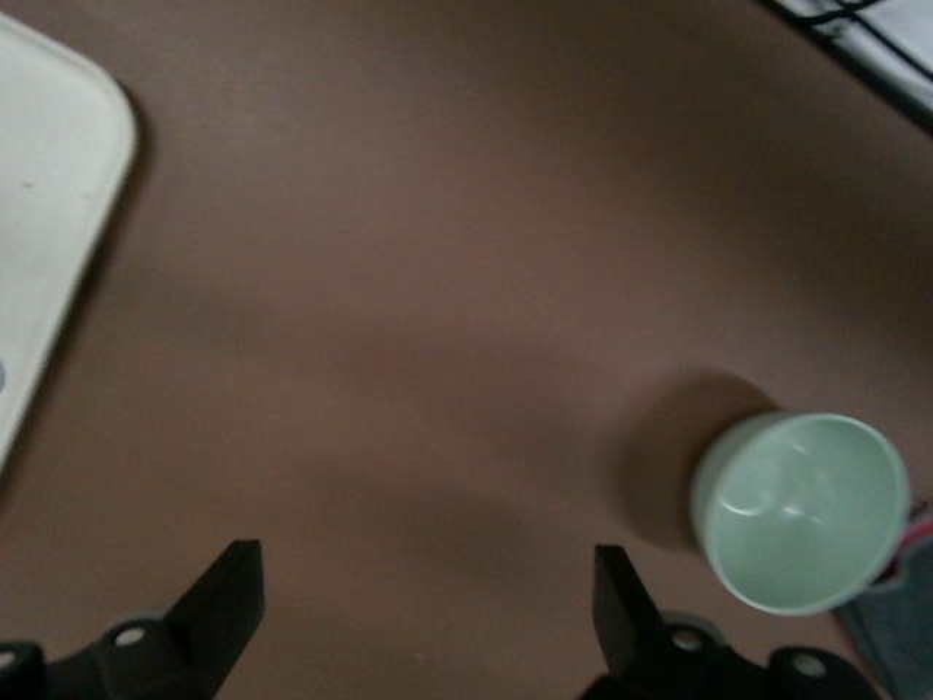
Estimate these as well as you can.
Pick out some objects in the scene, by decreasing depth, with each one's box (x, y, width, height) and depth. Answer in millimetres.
- dark gray cloth: [837, 535, 96, 165], 377 mm
- light green cup: [691, 411, 219, 204], 358 mm
- white plastic tray: [0, 13, 136, 457], 280 mm

